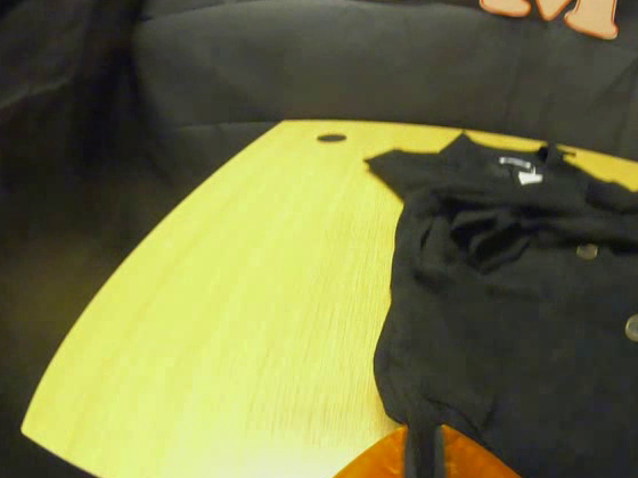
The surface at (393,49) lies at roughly 63.5 cm from the camera.
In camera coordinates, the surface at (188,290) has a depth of 30.3 cm.
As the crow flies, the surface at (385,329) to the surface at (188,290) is 17.9 cm.
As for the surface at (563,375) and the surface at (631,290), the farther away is the surface at (631,290).
